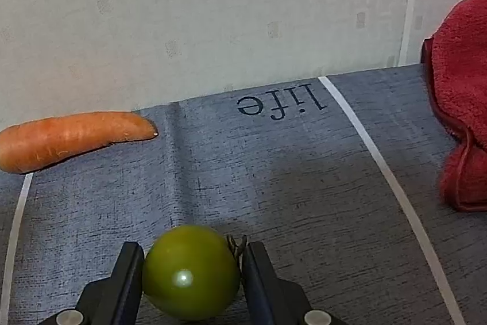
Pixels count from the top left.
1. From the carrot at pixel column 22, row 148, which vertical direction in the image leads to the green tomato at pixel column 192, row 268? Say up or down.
Down
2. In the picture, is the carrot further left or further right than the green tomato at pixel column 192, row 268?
Left
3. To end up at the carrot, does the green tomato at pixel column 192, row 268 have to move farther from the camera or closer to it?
Farther
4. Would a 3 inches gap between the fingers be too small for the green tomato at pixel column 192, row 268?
No
